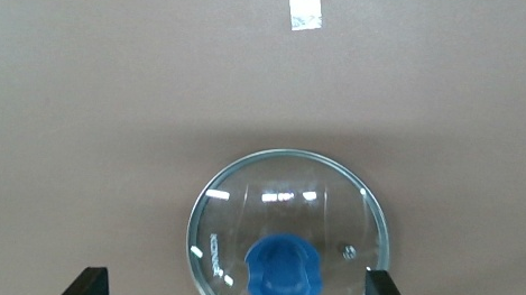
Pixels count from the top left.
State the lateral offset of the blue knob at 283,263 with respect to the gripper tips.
Close to 2.3cm to the right.
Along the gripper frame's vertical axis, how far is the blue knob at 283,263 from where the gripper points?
Shift 6.4cm down.
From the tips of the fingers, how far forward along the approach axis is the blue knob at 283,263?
That'd be 15.7cm.
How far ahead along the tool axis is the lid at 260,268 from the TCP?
15.6cm along the approach axis.
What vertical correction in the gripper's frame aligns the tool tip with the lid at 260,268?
Shift 6.8cm down.
